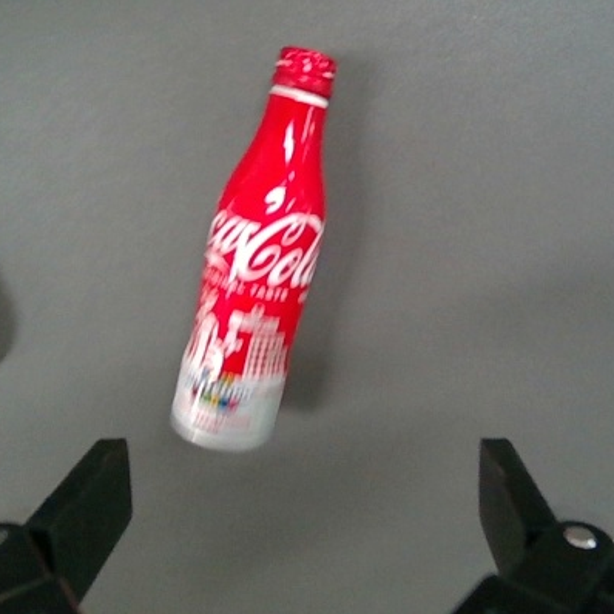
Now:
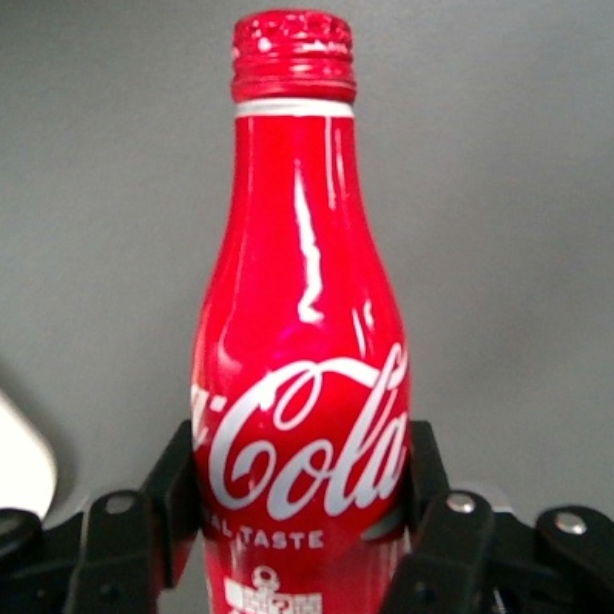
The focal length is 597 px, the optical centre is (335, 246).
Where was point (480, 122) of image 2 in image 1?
[528, 94]
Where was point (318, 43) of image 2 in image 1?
moved
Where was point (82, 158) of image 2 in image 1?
[86, 27]
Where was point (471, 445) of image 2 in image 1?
[420, 449]
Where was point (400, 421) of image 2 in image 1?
moved
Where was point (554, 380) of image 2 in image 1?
[535, 408]
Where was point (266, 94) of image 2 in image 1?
moved
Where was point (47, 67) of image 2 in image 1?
out of view
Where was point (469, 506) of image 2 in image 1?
on the gripper
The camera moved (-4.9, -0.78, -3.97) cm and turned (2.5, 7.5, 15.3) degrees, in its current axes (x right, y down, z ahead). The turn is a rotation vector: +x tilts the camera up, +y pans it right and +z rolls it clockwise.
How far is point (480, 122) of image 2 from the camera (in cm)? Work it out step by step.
Match in image 1: (528, 94)
Lens distortion: small
With the camera's turn undone = (528, 94) rotated by (-2.5, -7.5, -15.3) degrees = (403, 92)
Shift in x = 403 − 480 = -77 px
Pixels from centre = 403 − 335 = 68 px
Depth = (focal length × move right − pixels from centre × move ahead) ÷ shift = (597 × (-4.9) − 68 × (-3.97)) ÷ (-77) = (-2925.3 − (-269.96)) ÷ (-77) = -2655.34 ÷ (-77) = 34.5 cm
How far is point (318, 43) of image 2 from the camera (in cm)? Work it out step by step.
Match in image 1: it moved, so can't triangulate
Estimated depth ≈ 12.3 cm
